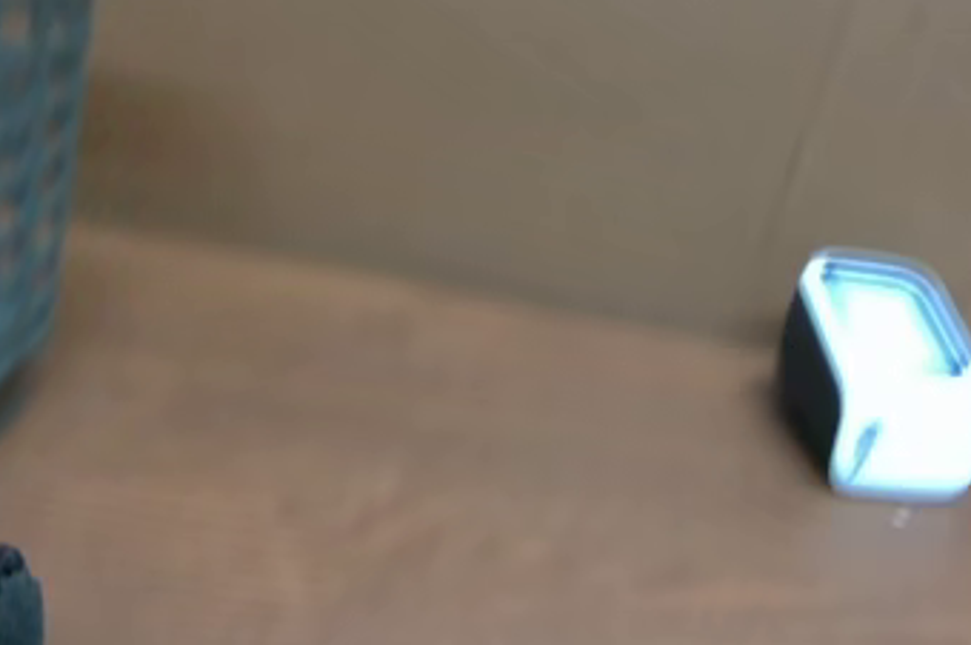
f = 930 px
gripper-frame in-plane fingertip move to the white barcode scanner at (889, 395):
Right by 195 millimetres and down by 199 millimetres
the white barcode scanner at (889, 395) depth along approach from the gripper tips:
335 millimetres
